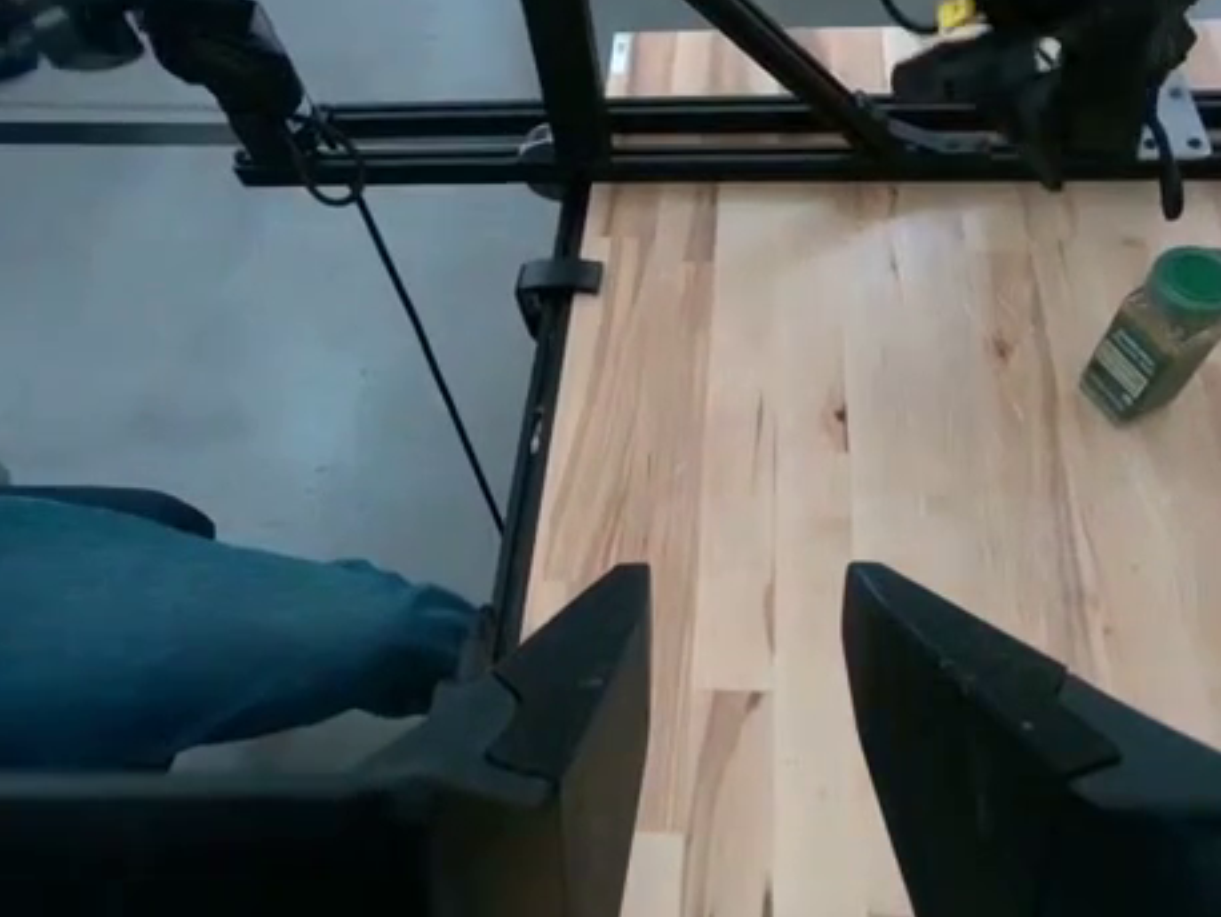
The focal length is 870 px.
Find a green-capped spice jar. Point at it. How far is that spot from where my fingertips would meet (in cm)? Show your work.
Where the fingertips would meet: pixel (754, 611), depth ≈ 10.9 cm
Green-capped spice jar: pixel (1166, 331), depth ≈ 45.2 cm
Ahead = object depth - fingertip depth = 45.2 - 10.9 = 34.3 cm
Right of the fingertips ≈ 24.9 cm
Down from the fingertips ≈ -8.7 cm
Total distance = √(ahead² + right² + down²) = √(34.3² + 24.9² + (-8.7)²) = 43.3 cm
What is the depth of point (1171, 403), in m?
0.530
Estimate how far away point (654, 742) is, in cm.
45.0
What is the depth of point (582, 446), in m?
0.545
